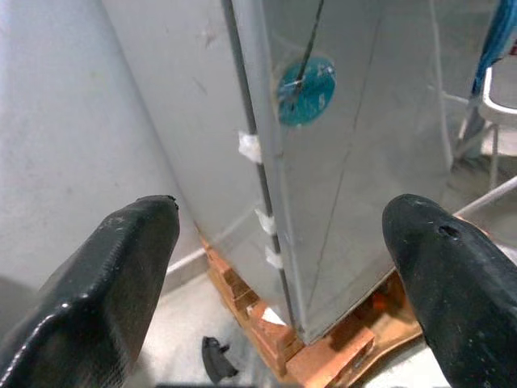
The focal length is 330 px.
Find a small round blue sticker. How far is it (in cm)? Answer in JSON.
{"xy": [304, 100], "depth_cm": 31.8}
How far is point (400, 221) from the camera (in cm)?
9.2
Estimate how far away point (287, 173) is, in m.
0.35
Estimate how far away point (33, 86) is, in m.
0.60
